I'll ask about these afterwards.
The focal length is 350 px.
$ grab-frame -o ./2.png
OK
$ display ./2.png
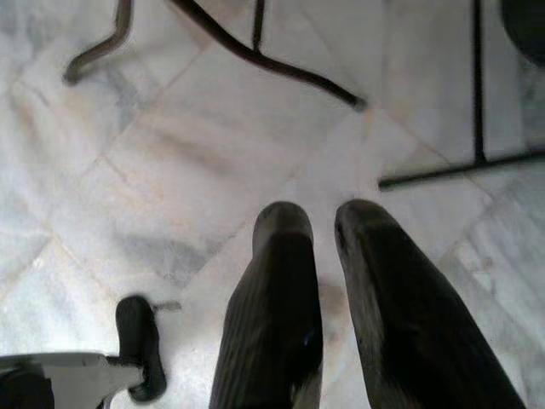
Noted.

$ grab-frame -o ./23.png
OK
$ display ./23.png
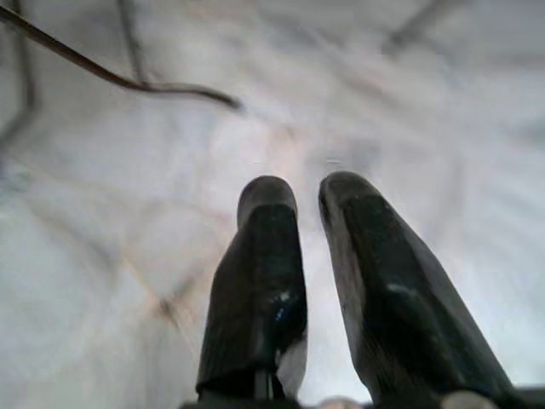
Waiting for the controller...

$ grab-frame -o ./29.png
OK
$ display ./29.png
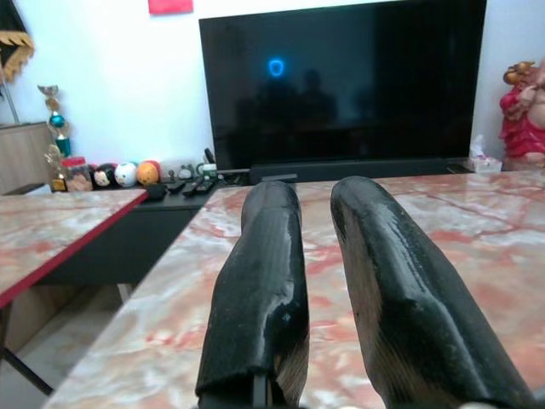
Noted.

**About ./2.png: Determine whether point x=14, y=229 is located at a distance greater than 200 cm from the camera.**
No.

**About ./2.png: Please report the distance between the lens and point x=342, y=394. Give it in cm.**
61.8 cm.

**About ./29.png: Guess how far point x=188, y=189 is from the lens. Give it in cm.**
143.4 cm.

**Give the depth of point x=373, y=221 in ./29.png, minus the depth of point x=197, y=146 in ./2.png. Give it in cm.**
-62.5 cm.

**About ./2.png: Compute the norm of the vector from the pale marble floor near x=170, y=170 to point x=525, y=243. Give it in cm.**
69.7 cm.

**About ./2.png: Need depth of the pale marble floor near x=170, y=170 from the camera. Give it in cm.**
69.7 cm.

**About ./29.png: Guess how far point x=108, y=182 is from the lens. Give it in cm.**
160.2 cm.

